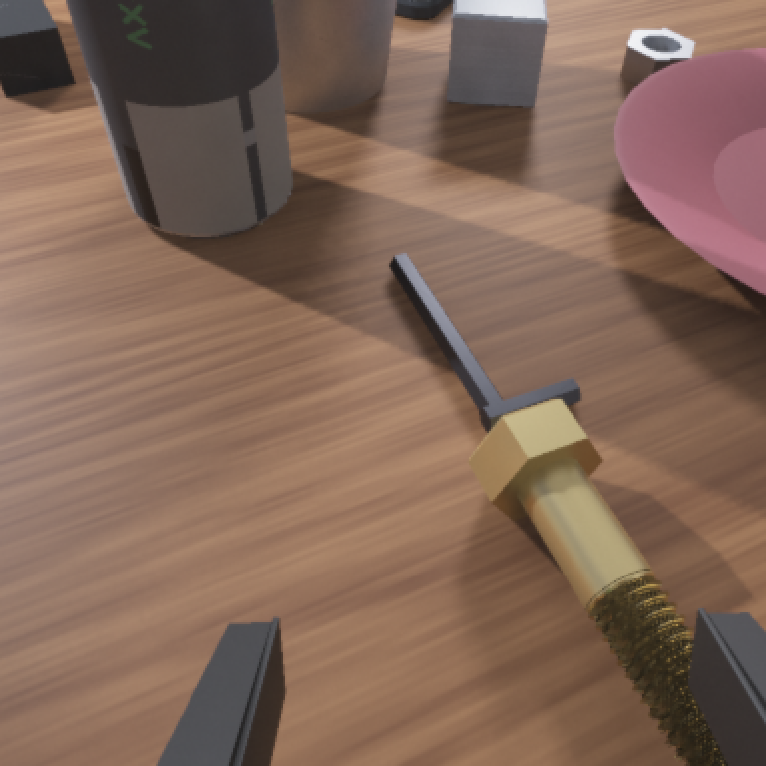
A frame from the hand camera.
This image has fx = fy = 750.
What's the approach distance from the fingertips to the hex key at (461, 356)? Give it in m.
roughly 0.104 m
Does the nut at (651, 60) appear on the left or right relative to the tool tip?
right
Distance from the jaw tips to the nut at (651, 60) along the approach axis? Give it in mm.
roughly 241 mm
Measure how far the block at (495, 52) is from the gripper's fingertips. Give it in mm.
roughly 239 mm
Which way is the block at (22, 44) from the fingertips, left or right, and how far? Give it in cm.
left: 15.3 cm
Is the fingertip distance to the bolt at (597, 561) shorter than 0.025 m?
nope
